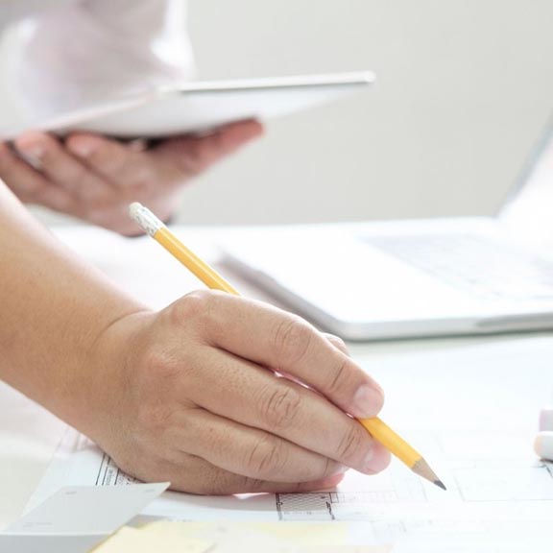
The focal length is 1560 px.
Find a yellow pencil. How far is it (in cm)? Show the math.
Pixel: (224, 286)
Edge pixels: (132, 205), (443, 488)
Size in the image = √((443 − 132)² + (488 − 205)²) = 420 px
Physical size ≈ 18.0 cm
Distance from the camera = focal length × physical size / size in the image = 1560 × 18.0 / 420 = 66.9 cm
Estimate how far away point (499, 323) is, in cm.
84.2
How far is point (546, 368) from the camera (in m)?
0.79
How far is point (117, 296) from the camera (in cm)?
67.9
